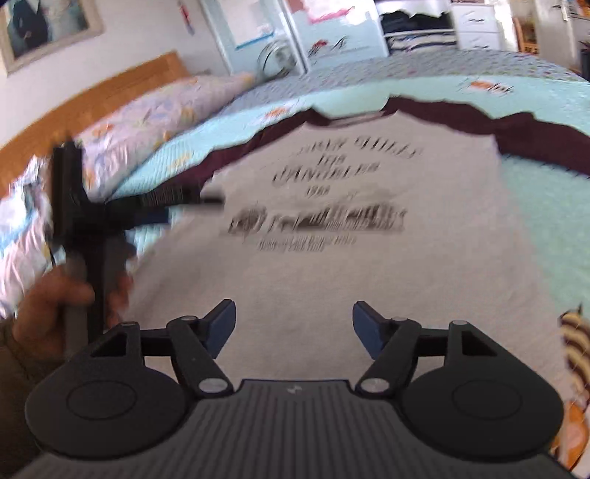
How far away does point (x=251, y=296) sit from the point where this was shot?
214 millimeters.

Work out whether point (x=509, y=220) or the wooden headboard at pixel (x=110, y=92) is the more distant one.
The wooden headboard at pixel (x=110, y=92).

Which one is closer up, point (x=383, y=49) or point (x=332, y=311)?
Point (x=332, y=311).

